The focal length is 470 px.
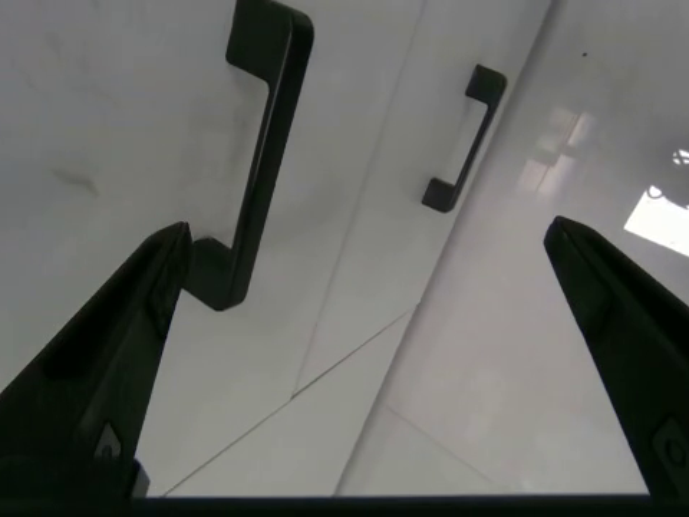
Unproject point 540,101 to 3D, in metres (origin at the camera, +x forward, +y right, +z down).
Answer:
(0.472, 0.196, -0.157)

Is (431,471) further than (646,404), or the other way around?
(431,471)

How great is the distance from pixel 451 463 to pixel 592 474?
16.6cm

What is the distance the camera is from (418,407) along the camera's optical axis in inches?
24.20

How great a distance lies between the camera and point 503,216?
512 mm

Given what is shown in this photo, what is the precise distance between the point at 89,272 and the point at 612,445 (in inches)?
21.44

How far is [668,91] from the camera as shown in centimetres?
41.7

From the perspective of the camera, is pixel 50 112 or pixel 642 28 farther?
pixel 642 28

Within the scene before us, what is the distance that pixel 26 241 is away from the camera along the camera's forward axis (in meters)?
0.103

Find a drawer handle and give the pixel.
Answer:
(257,158)

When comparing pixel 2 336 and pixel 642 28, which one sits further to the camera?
pixel 642 28

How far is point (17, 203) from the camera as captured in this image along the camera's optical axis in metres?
0.098

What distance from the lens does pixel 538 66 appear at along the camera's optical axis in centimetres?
46.6

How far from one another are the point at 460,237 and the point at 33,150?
485 millimetres

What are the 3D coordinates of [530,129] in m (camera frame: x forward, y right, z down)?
(0.482, 0.190, -0.131)

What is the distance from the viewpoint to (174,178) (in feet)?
0.419

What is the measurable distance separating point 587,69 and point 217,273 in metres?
0.439

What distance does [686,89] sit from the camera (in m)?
0.410
